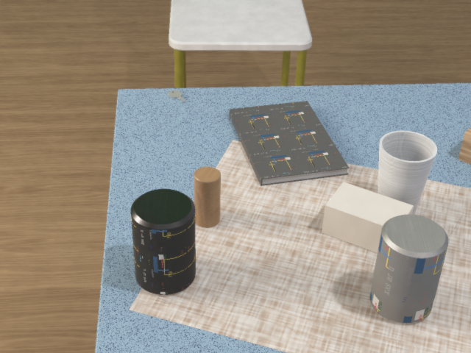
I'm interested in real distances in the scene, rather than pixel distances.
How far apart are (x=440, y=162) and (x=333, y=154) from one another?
0.16m

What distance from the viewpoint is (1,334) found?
1.96 meters

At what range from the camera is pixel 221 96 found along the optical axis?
4.267ft

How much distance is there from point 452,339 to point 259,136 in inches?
17.63

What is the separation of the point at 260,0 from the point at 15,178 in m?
1.00

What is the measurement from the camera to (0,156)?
8.524 feet

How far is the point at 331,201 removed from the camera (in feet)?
3.27

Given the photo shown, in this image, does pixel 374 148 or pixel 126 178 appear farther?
pixel 374 148

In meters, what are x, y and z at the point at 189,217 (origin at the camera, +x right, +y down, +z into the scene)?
(-0.052, 0.046, 0.868)

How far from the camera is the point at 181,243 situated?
2.871 feet

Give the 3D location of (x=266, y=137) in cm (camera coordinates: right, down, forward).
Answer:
(4.8, -5.9, 117.8)

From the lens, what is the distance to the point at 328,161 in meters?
1.13

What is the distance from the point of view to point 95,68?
3.11 metres

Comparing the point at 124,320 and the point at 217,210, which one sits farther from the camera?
the point at 217,210

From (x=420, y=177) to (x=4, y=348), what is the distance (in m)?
1.31

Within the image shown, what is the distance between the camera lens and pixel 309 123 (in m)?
1.22

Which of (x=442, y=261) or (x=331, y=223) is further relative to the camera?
(x=331, y=223)

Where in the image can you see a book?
(287, 143)

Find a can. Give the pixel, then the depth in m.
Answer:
(408, 268), 0.836 m
